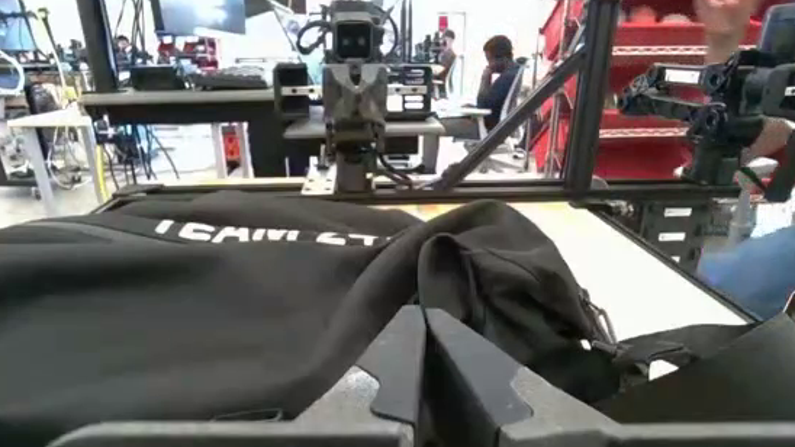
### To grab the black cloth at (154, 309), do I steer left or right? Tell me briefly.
My answer: left.

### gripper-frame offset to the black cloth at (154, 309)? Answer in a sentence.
It's 154 millimeters left, 82 millimeters down and 166 millimeters forward in the gripper's frame.

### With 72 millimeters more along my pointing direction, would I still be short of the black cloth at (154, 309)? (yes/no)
yes

